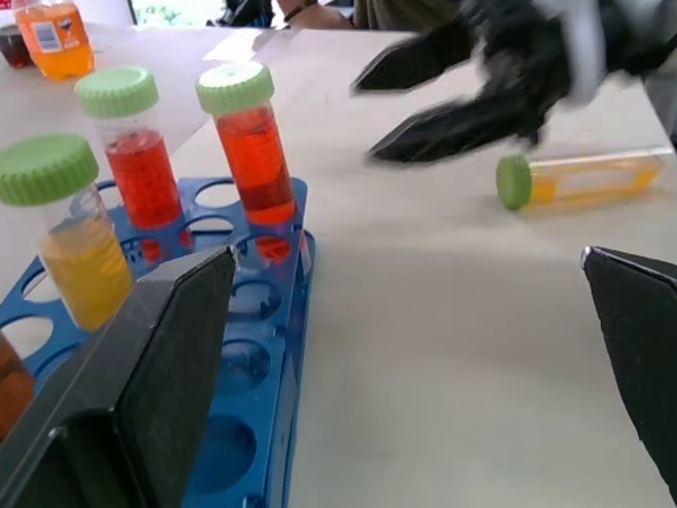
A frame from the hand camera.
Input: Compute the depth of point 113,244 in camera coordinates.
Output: About 21.4 cm
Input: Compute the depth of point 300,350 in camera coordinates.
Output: About 25.8 cm
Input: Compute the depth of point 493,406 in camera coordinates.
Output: About 23.8 cm
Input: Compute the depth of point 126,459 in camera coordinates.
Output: About 6.3 cm
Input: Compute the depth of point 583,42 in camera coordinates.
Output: About 23.2 cm
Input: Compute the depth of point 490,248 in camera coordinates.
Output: About 32.7 cm
